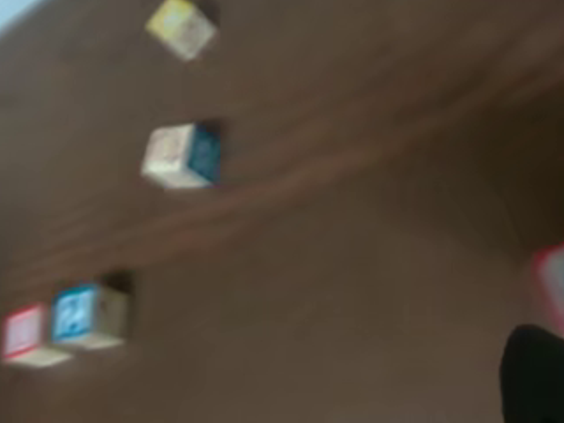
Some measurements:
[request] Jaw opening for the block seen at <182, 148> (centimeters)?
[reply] The block seen at <182, 148> has a width of 4.6 cm.
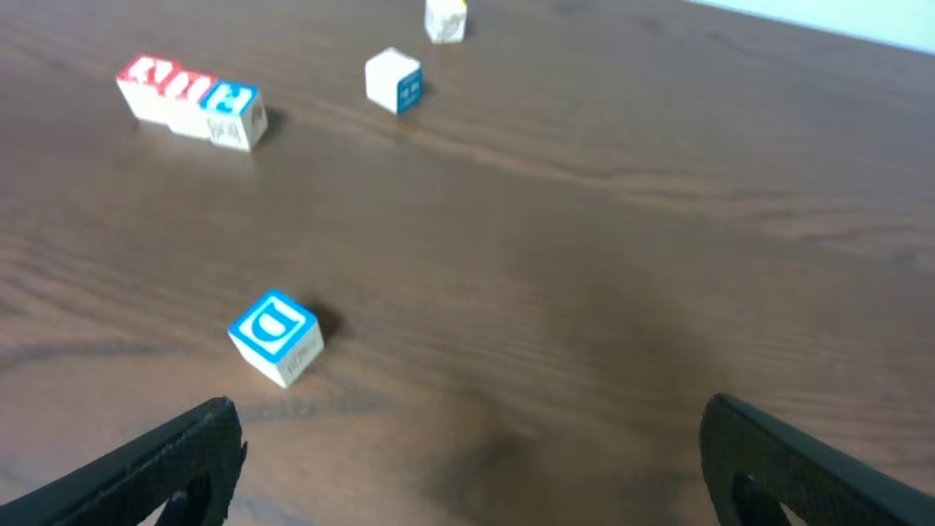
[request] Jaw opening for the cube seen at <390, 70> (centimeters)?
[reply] The cube seen at <390, 70> has a width of 4.1 cm.
